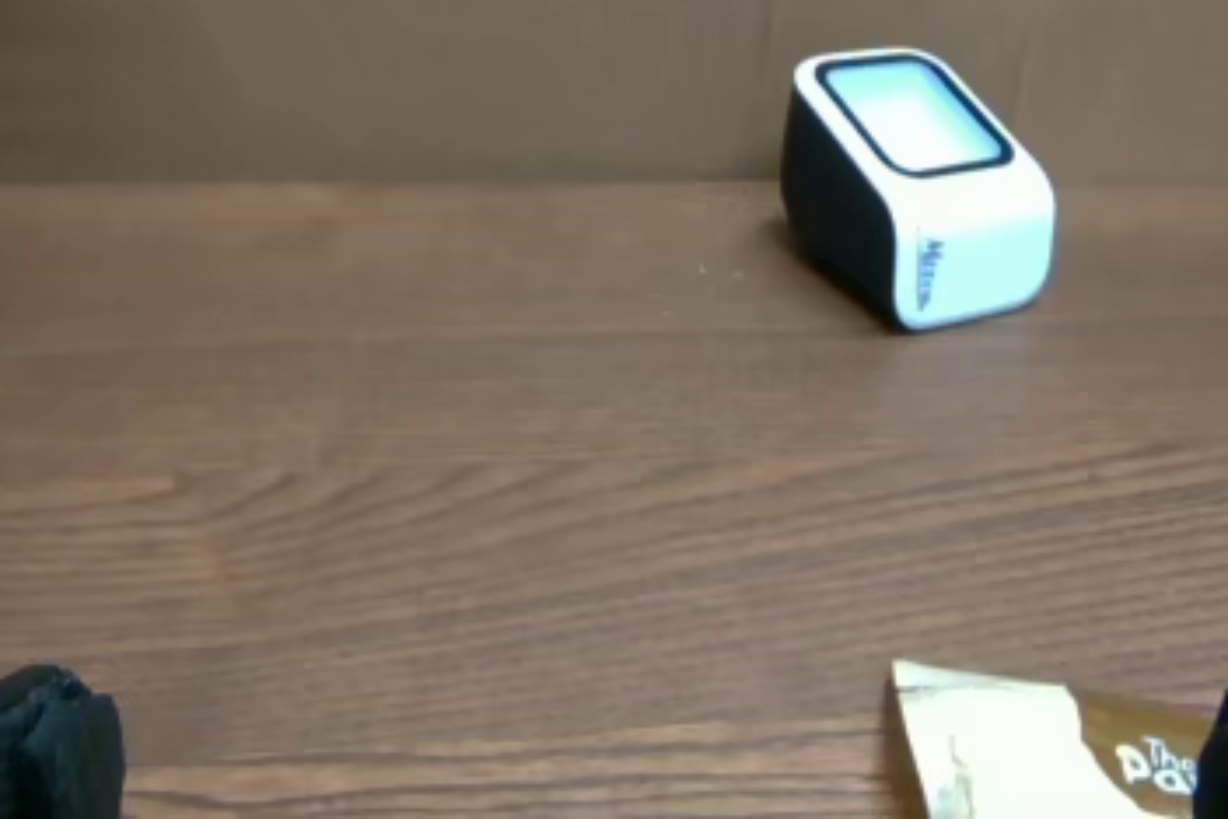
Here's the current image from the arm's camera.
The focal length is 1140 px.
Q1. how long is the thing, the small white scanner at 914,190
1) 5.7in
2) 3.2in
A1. 1

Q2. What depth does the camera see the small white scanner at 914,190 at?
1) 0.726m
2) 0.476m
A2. 2

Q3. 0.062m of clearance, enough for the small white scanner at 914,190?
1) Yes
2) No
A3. 2

